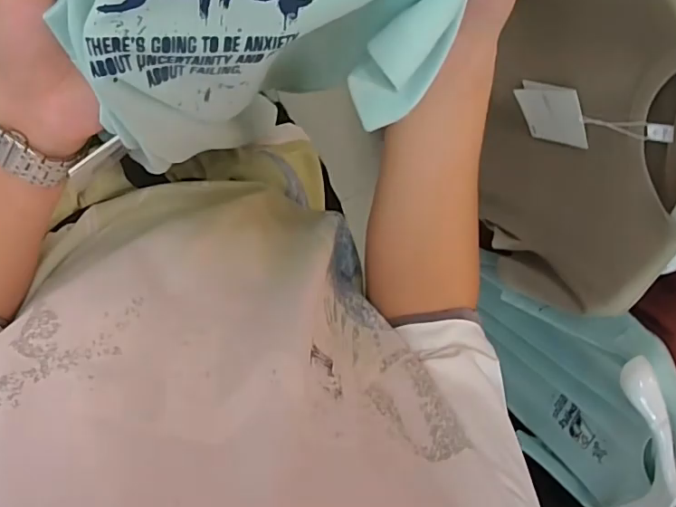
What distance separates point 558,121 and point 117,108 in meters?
0.589

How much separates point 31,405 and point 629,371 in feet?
2.332

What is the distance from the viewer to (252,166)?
1.432 ft

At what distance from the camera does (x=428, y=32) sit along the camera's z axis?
21.4 centimetres

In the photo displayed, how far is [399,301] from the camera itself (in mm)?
388

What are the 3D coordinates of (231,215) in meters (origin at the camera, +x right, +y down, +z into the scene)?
(-0.070, -0.025, 0.360)

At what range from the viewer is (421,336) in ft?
1.264

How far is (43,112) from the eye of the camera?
20.9 centimetres

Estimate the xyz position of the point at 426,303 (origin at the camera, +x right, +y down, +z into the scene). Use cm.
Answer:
(6.2, 3.5, 38.4)

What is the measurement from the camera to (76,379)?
22.8 centimetres

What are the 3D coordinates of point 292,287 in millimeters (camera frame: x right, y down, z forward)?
(-28, 21, 343)

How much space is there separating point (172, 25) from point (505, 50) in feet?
1.945

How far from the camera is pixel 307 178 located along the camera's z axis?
54.2cm

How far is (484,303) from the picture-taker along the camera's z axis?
45.43 inches

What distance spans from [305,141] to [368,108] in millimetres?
302

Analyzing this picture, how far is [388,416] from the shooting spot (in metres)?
0.300
